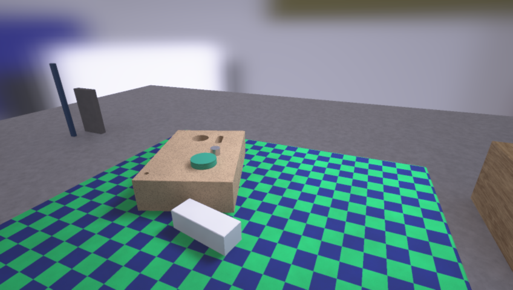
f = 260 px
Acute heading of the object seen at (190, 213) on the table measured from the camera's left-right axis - 34°
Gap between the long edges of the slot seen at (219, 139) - 0.013 m
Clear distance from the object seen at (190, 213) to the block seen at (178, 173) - 0.008 m
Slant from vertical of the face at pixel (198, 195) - 0°
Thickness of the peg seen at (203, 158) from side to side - 0.043 m
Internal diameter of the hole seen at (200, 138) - 0.034 m
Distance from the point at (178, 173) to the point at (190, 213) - 0.080 m
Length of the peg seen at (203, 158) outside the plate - 0.011 m
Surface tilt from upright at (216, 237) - 1°
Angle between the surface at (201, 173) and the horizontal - 1°
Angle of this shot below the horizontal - 23°
